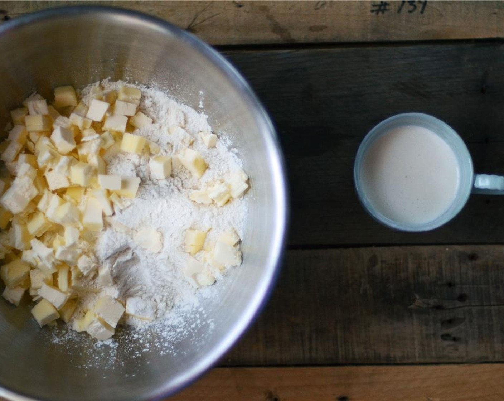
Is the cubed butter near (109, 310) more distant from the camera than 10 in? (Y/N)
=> Y
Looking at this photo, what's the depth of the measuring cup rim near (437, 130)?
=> Approximately 50.4 cm.
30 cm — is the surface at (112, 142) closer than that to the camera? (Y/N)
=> N
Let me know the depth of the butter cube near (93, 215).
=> About 46.8 cm.
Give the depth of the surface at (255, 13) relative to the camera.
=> Approximately 52.0 cm.
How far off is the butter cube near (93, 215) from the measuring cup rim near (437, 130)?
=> approx 23.2 cm
